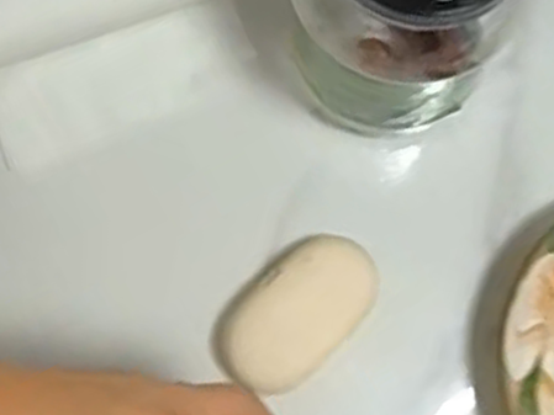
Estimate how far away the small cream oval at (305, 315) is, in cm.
52.8
